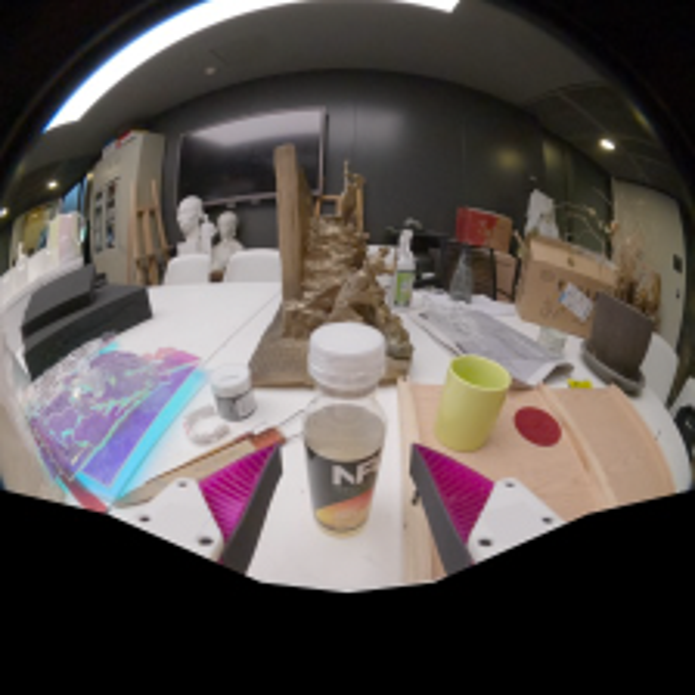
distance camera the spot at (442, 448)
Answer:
30.2 centimeters
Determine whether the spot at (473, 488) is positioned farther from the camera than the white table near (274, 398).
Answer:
no
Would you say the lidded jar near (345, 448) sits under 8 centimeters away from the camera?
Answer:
no
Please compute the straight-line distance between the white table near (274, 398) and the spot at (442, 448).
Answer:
24.3 centimeters
